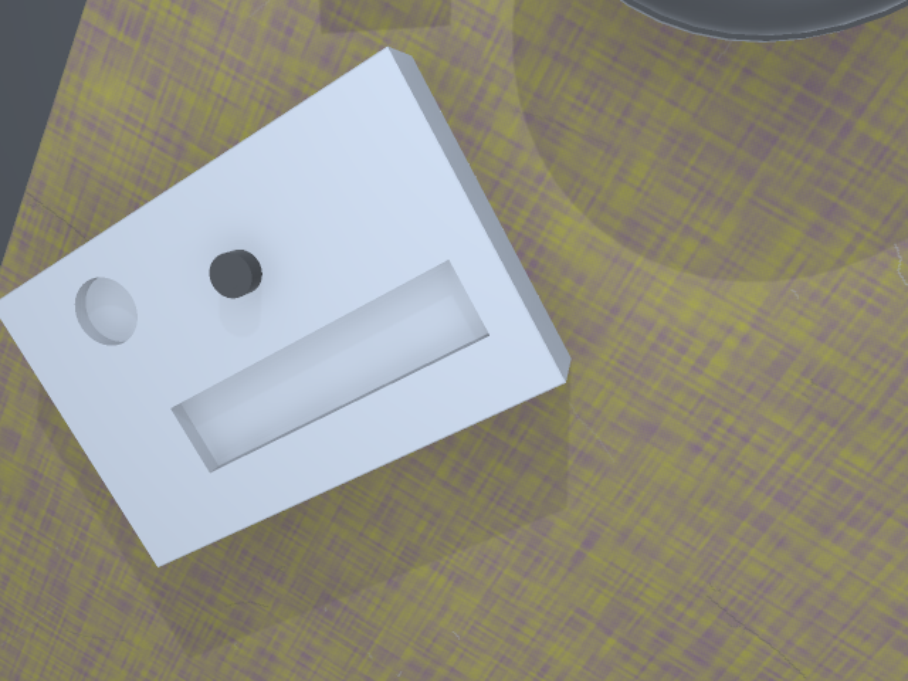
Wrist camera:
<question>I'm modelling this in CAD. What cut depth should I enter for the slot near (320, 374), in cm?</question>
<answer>0.6 cm.</answer>
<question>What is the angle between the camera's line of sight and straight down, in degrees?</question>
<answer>19°.</answer>
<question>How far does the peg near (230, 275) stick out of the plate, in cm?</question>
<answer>0.7 cm.</answer>
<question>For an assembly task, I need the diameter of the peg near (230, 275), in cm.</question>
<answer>1.3 cm.</answer>
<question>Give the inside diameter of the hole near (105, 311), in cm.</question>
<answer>2.2 cm.</answer>
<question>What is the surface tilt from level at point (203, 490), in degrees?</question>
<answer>0°.</answer>
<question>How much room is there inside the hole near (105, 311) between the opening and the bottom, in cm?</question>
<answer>0.5 cm.</answer>
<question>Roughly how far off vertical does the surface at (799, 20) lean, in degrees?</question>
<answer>36°.</answer>
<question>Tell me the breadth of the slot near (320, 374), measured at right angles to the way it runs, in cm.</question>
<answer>2.4 cm.</answer>
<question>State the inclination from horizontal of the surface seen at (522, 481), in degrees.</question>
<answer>0°.</answer>
